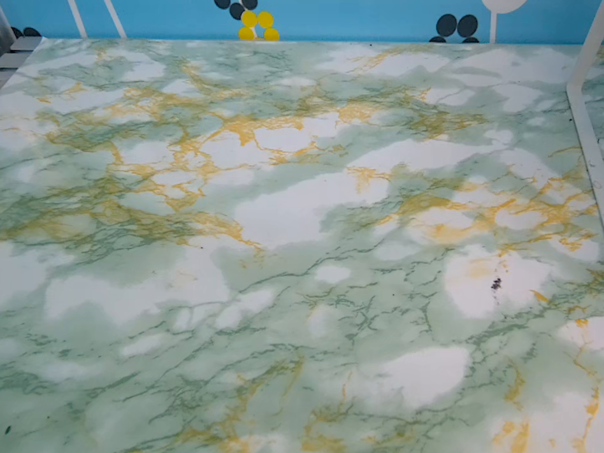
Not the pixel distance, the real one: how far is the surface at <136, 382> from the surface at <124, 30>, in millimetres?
346mm
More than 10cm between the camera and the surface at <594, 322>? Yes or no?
Yes
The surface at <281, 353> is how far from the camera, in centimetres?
19.5cm
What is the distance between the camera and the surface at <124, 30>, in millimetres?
432mm
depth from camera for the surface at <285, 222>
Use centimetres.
24.7cm
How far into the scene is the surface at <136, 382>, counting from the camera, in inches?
7.6in
